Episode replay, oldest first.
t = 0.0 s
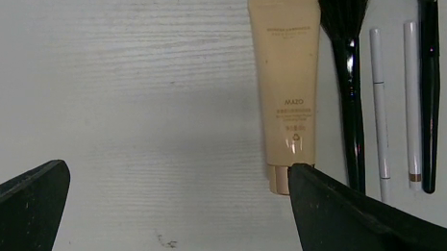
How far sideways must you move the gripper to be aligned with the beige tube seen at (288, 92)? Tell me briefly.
Around 2.8in to the right.

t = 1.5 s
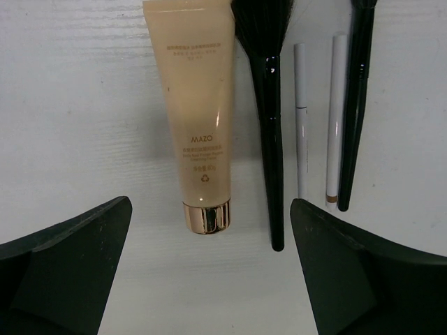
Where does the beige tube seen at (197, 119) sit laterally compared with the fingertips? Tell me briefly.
Best guess: 0.3in to the left.

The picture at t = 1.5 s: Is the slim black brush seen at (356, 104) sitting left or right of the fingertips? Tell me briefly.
I'm going with right.

